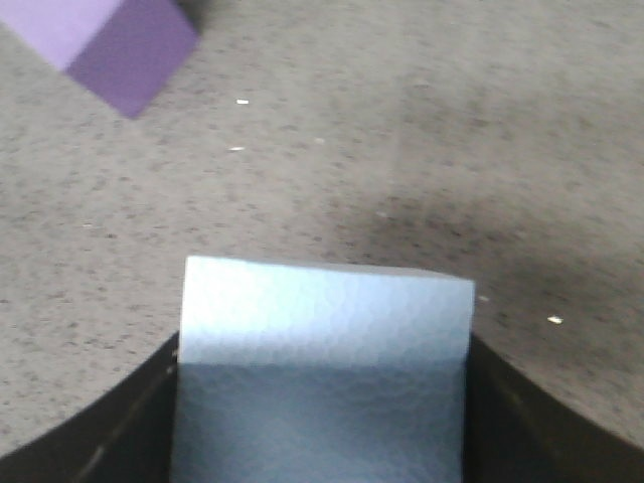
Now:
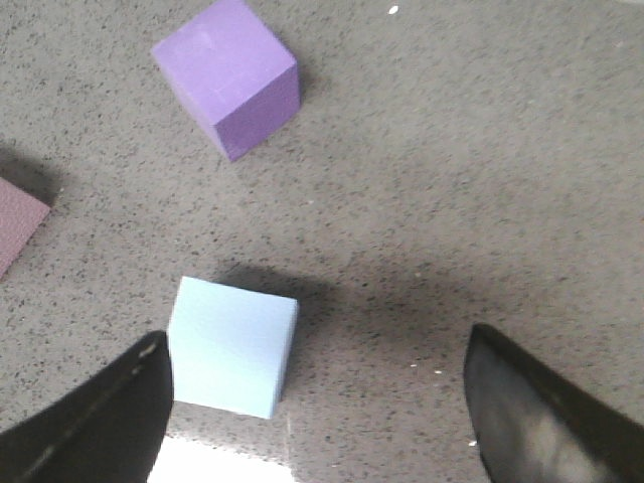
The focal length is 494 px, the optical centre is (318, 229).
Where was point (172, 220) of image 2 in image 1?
[78, 202]
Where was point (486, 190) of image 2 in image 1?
[447, 89]
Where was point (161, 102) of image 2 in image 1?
[44, 66]
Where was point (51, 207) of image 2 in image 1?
out of view
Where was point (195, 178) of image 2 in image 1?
[96, 147]
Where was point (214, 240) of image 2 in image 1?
[130, 217]
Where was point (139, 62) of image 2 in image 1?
hidden
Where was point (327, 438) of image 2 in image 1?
hidden
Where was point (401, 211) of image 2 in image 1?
[344, 138]
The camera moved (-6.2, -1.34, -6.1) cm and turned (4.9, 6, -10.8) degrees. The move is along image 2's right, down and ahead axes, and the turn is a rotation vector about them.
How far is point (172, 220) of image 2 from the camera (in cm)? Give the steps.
In image 1: (78, 202)
Lens distortion: small
Corrected for the turn = (78, 202) rotated by (-4.9, -6, 10.8) degrees = (18, 192)
Disparity in x = 18 - 172 = -154 px
Pixels from centre = 18 - 318 = -300 px
Depth = (focal length · move right - pixels from centre · move ahead) / disparity = (494 · (-6.2) - (-300) · (-6.1)) / (-154) = (-3062.8 - 1830) / (-154) = -4892.8 / (-154) = 31.8 cm
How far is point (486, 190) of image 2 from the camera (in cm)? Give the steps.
In image 1: (447, 89)
Lens distortion: small
Corrected for the turn = (447, 89) rotated by (-4.9, -6, 10.8) degrees = (410, 157)
Disparity in x = 410 - 486 = -76 px
Pixels from centre = 410 - 318 = 92 px
Depth = (focal length · move right - pixels from centre · move ahead) / disparity = (494 · (-6.2) - 92 · (-6.1)) / (-76) = (-3062.8 - (-561.2)) / (-76) = -2501.6 / (-76) = 32.9 cm
